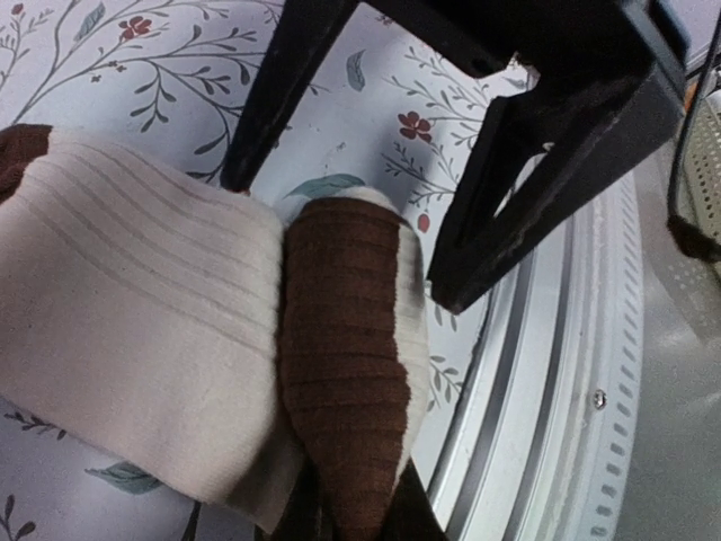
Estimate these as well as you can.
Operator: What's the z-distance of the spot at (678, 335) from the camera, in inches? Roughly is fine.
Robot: About 9 inches
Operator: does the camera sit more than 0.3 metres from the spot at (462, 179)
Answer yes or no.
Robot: No
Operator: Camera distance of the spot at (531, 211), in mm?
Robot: About 79 millimetres
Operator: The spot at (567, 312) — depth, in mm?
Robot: About 166 millimetres
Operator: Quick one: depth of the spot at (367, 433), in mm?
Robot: About 71 millimetres
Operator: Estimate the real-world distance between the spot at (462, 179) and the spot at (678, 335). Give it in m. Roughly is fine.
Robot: About 0.26 metres
